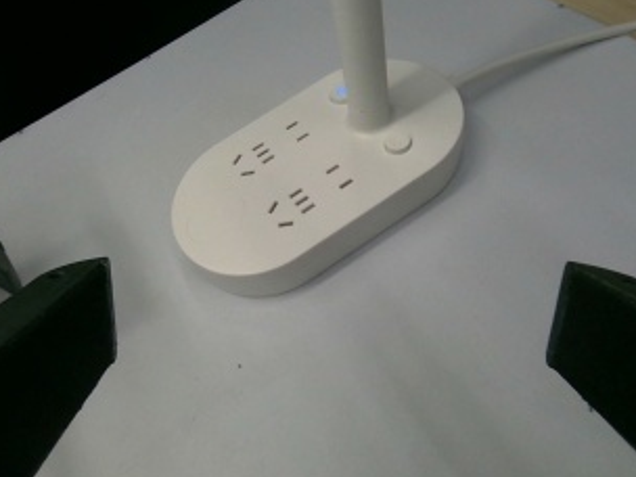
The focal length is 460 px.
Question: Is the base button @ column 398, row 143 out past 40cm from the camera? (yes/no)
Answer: no

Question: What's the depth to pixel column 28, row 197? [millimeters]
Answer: Maybe 330mm.

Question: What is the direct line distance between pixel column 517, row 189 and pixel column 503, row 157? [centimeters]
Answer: I get 2.3cm.

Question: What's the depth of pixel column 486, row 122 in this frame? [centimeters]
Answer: Looks like 28.6cm.

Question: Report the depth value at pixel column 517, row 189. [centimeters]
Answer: Its depth is about 25.9cm.

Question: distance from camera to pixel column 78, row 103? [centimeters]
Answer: Approximately 37.4cm.

